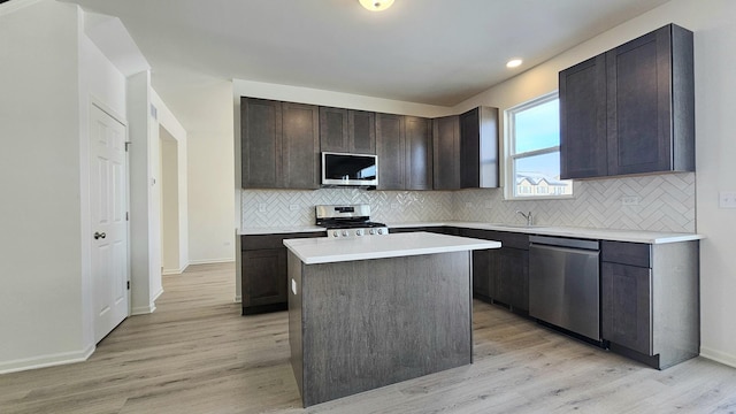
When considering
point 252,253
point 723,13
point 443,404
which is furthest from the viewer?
point 252,253

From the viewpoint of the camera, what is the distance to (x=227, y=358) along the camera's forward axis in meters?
2.49

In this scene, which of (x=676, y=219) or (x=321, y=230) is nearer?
(x=676, y=219)

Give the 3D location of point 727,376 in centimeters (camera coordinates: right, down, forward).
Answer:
(237, 112, 210)

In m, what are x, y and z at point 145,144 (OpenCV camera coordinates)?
(-2.51, -0.71, 3.59)

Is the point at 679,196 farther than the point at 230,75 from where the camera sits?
No

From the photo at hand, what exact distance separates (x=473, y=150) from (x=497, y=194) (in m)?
0.69

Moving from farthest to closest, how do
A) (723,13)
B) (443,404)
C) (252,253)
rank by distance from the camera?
(252,253) → (723,13) → (443,404)

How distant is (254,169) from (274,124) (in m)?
0.60

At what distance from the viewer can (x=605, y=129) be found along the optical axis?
2.71 m

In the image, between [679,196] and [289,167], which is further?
[289,167]

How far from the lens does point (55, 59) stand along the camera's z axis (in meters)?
2.40

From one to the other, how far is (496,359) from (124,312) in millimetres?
3677

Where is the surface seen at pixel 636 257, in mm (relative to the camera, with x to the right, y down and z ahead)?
(1904, 355, 2256)

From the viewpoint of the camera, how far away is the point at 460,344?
89.1 inches

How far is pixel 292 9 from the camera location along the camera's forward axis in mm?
2557

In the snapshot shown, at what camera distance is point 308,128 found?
4047 mm

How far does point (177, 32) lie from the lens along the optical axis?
9.45 feet

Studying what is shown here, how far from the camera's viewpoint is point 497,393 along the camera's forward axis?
76.5 inches

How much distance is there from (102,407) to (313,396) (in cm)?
124

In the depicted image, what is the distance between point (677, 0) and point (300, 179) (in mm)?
3822

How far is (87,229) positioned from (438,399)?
2906 mm

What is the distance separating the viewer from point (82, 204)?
8.09 ft
